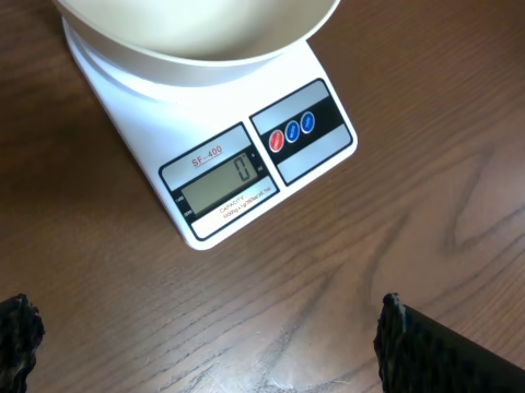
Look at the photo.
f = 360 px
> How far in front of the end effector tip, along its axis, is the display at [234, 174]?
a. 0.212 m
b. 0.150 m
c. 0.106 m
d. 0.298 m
b. 0.150 m
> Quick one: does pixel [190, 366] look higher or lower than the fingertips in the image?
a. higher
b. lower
b. lower
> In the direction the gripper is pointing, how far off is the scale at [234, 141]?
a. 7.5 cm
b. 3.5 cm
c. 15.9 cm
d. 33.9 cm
c. 15.9 cm
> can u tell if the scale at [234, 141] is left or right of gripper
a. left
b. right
b. right
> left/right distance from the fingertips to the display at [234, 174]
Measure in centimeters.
1.6 cm right.
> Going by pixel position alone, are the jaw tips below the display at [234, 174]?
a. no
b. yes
b. yes
